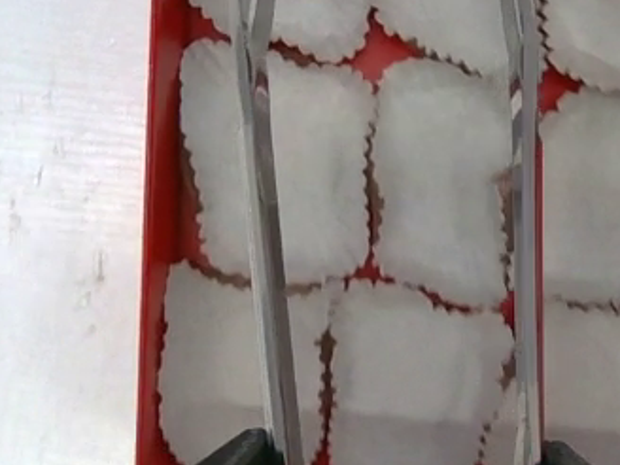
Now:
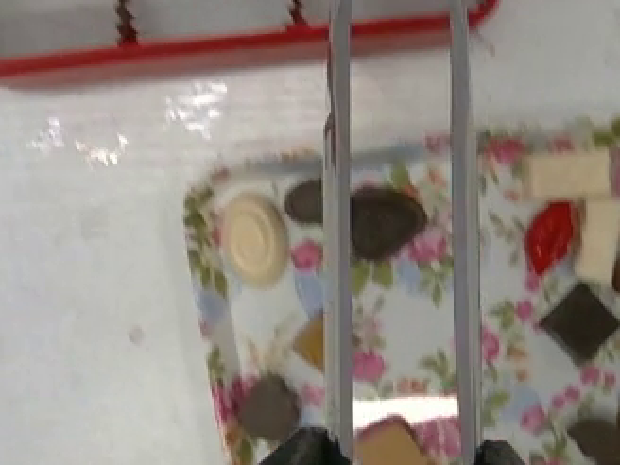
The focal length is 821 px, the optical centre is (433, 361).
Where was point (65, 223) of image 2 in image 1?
out of view
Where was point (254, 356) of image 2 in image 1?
out of view
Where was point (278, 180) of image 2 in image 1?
out of view
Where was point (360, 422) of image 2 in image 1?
out of view
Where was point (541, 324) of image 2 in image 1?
out of view
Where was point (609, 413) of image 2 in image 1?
out of view
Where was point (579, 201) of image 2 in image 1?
out of view
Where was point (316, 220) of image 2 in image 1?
out of view
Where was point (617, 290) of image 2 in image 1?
out of view
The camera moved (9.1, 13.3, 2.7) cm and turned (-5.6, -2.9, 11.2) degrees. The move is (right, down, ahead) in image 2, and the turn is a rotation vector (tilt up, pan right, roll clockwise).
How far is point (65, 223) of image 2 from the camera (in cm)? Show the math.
Same point in image 1: out of view, so can't triangulate
Depth by eye: about 33.8 cm
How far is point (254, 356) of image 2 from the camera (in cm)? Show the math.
Same point in image 1: out of view, so can't triangulate
Depth by eye: about 35.6 cm
